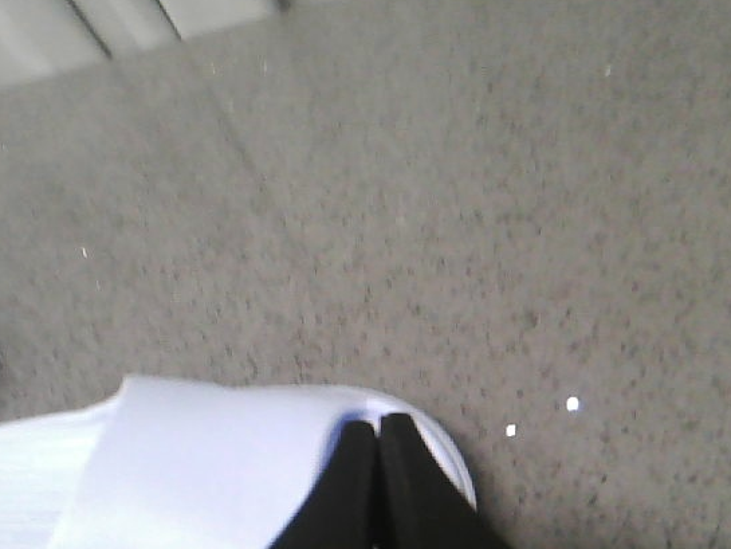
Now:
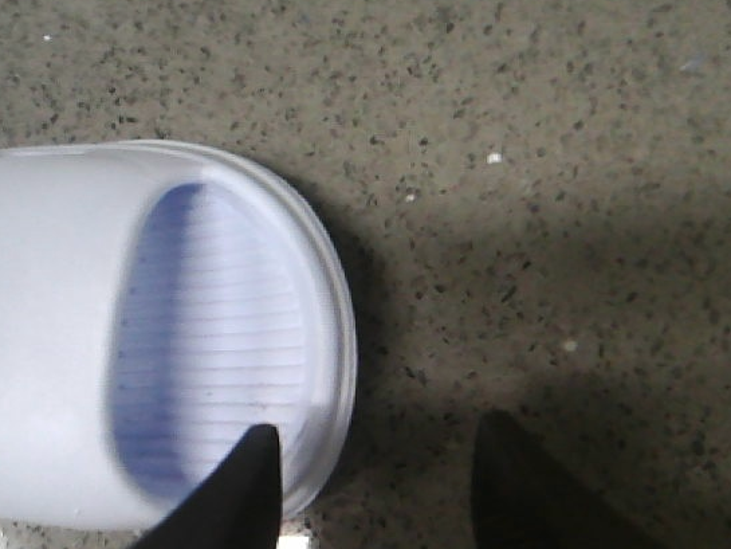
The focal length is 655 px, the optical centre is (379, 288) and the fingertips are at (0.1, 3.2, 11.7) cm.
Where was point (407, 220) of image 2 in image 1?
[509, 446]
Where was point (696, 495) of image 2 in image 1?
out of view
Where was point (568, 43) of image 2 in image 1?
[619, 332]
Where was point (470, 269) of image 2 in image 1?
[560, 481]
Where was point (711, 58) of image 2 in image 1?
[723, 343]
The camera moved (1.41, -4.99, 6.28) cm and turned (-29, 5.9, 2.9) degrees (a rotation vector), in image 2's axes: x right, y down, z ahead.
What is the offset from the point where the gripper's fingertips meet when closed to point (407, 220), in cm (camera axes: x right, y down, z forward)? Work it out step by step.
Same point in image 1: (509, 446)
Lens distortion: small
Without the rotation = (509, 446) rotated by (29, -5.9, -2.9) degrees = (439, 102)
Parallax in y = 102 - 220 = -118 px
Pixels from centre = 102 - 288 = -186 px
Depth = (focal length * move down - pixels from centre * move ahead) / parallax = (655 * (-4.99) - (-186) * 6.28) / (-118) = (-3268.45 - (-1168.08)) / (-118) = -2100.37 / (-118) = 17.8 cm
Right of the camera = (x - centre x) * depth / focal length = (407 - 379) * 17.8 / 655 = 0.8 cm
Down from the camera = (y - centre y) * depth / focal length = (220 - 288) * 17.8 / 655 = -1.8 cm
Offset = (right, down, depth) - fingertips = (0.8, -1.8, 17.8) - (0.1, 3.2, 11.7) = (0.7, -5.0, 6.1) cm
Is that point where the fingertips would close? no
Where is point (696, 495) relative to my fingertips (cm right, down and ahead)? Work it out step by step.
Same point in image 1: out of view, so can't triangulate
Depth by eye: about 14.5 cm
Right of the camera = (x - centre x) * depth / focal length = (696 - 379) * 14.5 / 655 = 7.0 cm
Down from the camera = (y - centre y) * depth / focal length = (495 - 288) * 14.5 / 655 = 4.6 cm
Offset = (right, down, depth) - fingertips = (7.0, 4.6, 14.5) - (0.1, 3.2, 11.7) = (6.9, 1.4, 2.8) cm
Is that point where the fingertips would close? no
